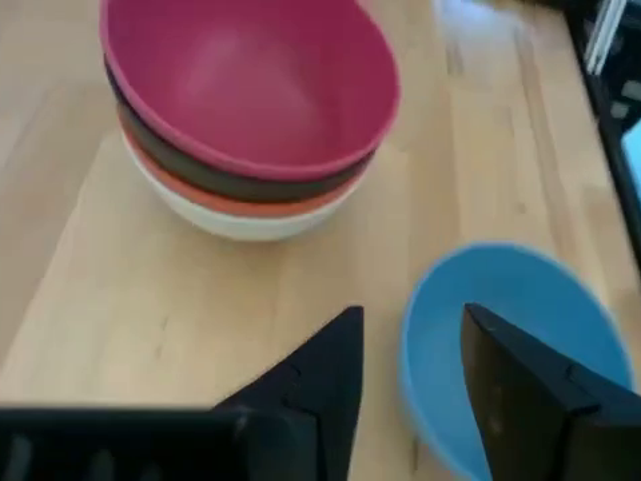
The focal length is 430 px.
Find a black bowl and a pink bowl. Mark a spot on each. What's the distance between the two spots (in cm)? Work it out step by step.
Black bowl: pixel (241, 187), depth ≈ 21.2 cm
Pink bowl: pixel (255, 79), depth ≈ 28.8 cm
Offset in the image plane ≈ 8.3 cm
Depth offset = 28.8 - 21.2 = 7.6 cm
Straight-line distance = √(offset in the image plane² + depth offset²) = √(8.3² + 7.6²) = 11.3 cm
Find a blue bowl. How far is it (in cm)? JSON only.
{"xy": [500, 275], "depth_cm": 30.8}
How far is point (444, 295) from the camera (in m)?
0.302
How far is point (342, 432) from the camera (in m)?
0.076
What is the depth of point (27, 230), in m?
0.268
